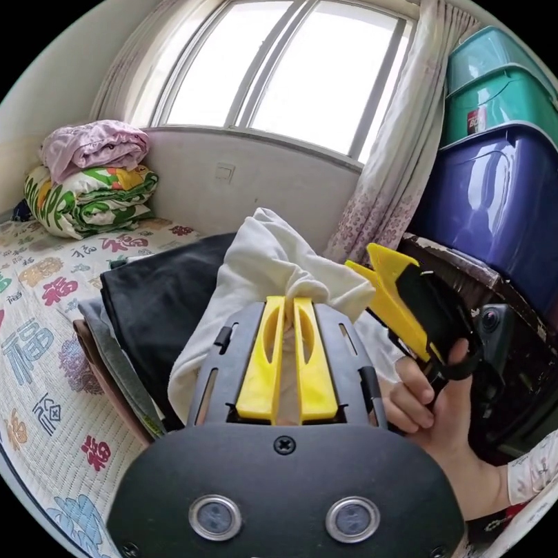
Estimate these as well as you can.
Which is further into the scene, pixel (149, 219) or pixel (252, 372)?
pixel (149, 219)
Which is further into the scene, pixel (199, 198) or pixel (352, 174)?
pixel (199, 198)
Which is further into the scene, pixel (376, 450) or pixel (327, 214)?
pixel (327, 214)
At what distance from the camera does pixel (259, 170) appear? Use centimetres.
112.7 centimetres
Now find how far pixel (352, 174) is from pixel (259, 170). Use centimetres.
56.3 centimetres
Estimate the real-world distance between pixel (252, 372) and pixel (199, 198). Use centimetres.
147.0 centimetres
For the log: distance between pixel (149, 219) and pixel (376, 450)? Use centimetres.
175.7 centimetres
